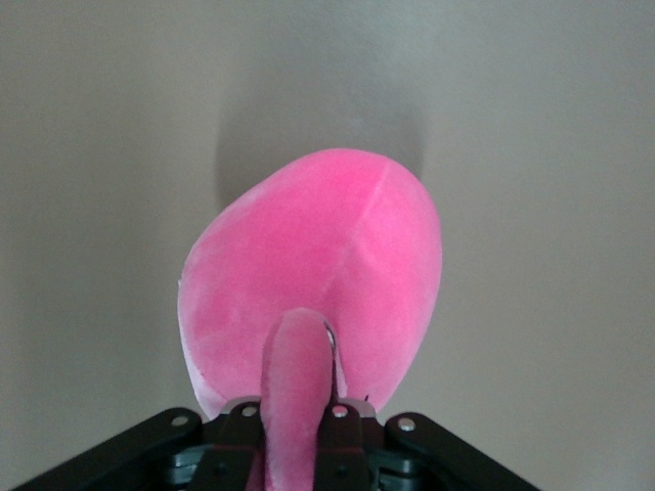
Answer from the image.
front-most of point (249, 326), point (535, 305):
Point (249, 326).
